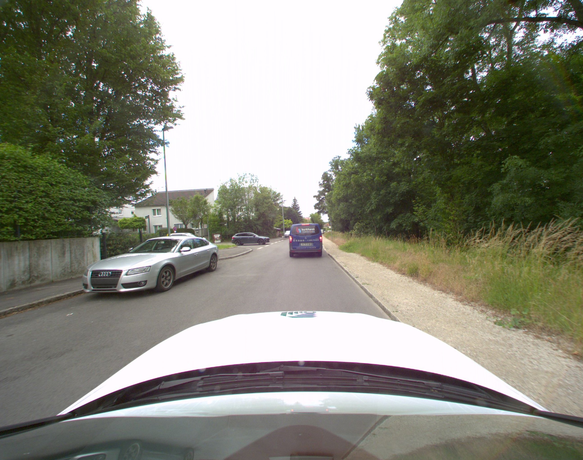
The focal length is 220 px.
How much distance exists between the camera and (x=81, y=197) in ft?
23.8

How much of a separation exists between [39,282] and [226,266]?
5263mm

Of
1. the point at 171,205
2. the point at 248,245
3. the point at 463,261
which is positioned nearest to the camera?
the point at 463,261

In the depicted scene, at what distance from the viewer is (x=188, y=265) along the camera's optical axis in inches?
261

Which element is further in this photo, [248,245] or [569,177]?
[248,245]

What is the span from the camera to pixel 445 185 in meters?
9.48

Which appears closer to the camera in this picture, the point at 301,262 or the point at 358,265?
the point at 358,265

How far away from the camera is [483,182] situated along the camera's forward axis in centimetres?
922

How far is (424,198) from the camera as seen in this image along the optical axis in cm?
1938

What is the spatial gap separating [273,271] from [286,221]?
5370cm

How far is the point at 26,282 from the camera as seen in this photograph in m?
5.75

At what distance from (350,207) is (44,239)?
19.2 metres

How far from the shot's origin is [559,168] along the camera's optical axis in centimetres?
703

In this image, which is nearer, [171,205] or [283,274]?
[283,274]

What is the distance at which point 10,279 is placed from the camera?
214 inches

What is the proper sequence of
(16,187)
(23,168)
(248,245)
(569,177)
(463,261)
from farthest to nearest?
(248,245)
(569,177)
(23,168)
(16,187)
(463,261)

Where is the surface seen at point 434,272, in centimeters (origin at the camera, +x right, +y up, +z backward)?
(357, -111, -561)

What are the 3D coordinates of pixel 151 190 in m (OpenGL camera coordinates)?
(-7.34, 1.90, -11.09)

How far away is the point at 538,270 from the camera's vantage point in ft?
12.9

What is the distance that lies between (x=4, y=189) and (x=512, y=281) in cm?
1097

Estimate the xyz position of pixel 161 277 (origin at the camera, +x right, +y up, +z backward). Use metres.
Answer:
(-3.36, -1.20, -5.48)

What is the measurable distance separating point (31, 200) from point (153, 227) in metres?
35.2

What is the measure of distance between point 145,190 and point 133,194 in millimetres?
626
